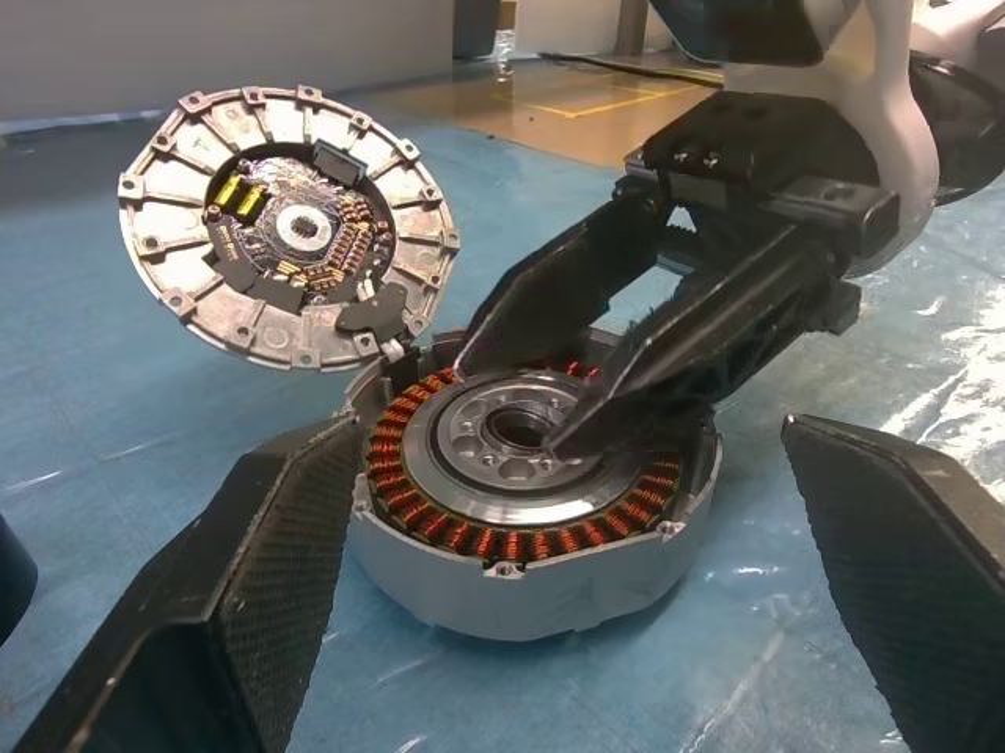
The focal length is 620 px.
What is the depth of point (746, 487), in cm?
17.5
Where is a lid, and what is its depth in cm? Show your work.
Location: (291, 228)
Endpoints: (149, 143), (430, 317)
Apparent size = √((430 − 149)² + (317 − 143)²) = 331 px
True size ≈ 8.7 cm
Distance = focal length × true size ÷ apparent size = 620 × 8.7 ÷ 331 = 16.3 cm
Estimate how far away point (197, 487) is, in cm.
17.3
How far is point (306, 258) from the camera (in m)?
0.175
